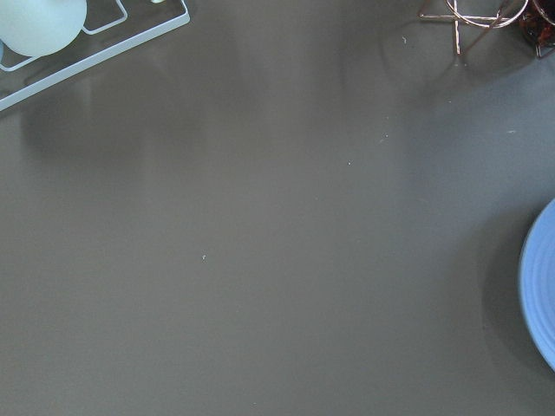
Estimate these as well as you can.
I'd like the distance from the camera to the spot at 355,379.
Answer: 0.382 m
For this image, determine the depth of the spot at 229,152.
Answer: 0.400 m
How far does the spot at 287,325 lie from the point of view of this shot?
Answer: 0.385 m
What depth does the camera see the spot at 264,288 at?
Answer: 0.388 m
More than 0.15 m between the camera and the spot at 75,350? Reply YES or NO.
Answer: YES
